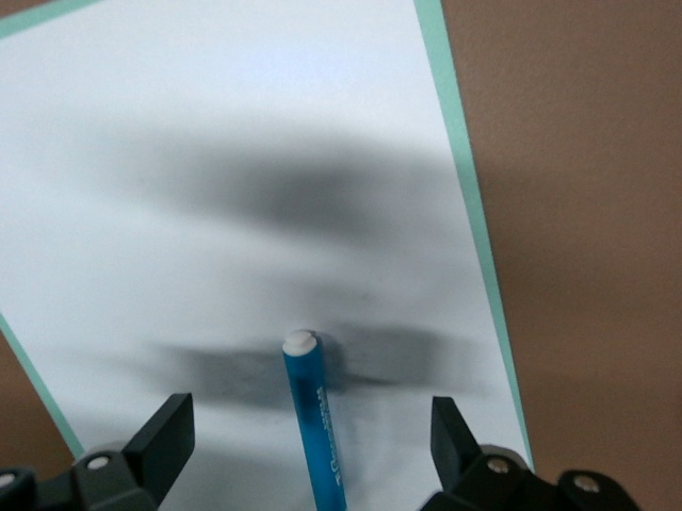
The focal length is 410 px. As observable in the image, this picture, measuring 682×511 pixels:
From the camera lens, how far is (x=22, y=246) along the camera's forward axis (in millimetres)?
176

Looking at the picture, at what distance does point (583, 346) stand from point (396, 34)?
0.533ft

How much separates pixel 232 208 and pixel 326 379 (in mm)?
90

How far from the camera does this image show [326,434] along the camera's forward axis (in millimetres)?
189

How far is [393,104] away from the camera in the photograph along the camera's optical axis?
0.16 meters

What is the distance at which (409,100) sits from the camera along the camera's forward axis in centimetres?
16.2

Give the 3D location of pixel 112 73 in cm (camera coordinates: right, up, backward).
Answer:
(-8.9, 7.1, -15.8)

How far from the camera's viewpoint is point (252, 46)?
0.511 ft

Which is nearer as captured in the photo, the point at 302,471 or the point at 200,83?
the point at 200,83

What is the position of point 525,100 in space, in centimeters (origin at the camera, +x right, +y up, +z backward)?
(7.3, 6.3, -16.4)

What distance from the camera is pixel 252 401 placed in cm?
19.8

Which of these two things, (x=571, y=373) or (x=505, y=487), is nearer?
(x=505, y=487)

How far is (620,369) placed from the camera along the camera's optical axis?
19.8cm

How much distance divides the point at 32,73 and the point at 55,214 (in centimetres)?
5.5

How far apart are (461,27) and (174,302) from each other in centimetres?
16.4

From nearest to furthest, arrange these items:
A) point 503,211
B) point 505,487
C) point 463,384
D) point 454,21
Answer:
point 505,487 → point 454,21 → point 503,211 → point 463,384

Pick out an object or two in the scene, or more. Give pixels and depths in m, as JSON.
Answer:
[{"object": "blue marker", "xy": [318, 426], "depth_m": 0.186}]

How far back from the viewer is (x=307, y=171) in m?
0.17
